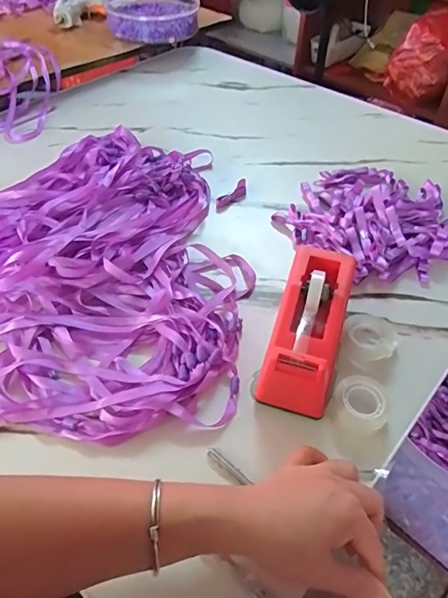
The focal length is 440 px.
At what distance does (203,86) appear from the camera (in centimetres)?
86.0

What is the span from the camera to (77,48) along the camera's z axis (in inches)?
39.28

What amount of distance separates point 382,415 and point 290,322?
10.7 cm

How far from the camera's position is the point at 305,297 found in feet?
1.28

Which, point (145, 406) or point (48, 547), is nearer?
point (48, 547)

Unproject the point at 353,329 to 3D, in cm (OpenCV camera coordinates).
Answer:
(12.7, 3.0, 43.1)

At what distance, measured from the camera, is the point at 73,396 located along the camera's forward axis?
387 mm

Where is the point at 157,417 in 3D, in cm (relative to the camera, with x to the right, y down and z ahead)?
(-5.6, 10.1, 37.0)

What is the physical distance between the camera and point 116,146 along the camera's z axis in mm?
651

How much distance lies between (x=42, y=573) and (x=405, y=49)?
1715 mm

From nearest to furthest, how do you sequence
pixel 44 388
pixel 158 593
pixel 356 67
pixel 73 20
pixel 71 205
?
1. pixel 158 593
2. pixel 44 388
3. pixel 71 205
4. pixel 73 20
5. pixel 356 67

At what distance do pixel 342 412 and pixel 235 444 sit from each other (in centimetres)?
10.0

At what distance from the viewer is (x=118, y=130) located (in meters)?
0.64

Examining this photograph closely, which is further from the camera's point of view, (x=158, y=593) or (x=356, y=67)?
(x=356, y=67)

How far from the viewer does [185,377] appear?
1.294 feet

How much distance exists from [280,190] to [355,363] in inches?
11.32

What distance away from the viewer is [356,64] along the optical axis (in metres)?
1.74

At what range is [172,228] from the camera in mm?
546

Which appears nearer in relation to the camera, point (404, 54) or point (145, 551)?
point (145, 551)

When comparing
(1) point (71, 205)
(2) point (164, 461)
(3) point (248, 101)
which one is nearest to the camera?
(2) point (164, 461)

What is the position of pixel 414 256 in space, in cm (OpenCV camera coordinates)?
(22.3, -5.0, 50.9)

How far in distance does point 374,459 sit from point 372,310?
0.17m

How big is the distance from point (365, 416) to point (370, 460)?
0.04 meters
